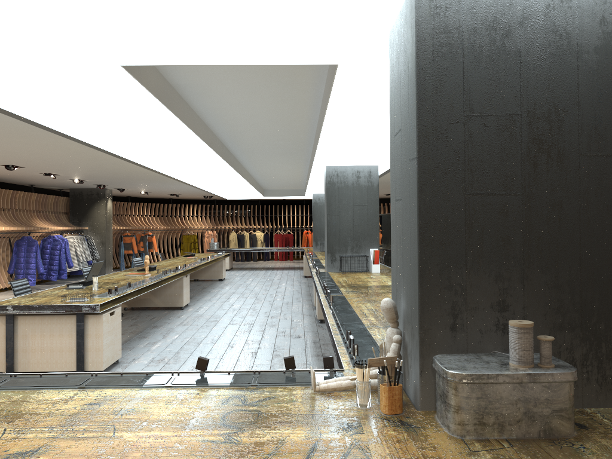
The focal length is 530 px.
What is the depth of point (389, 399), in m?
2.132
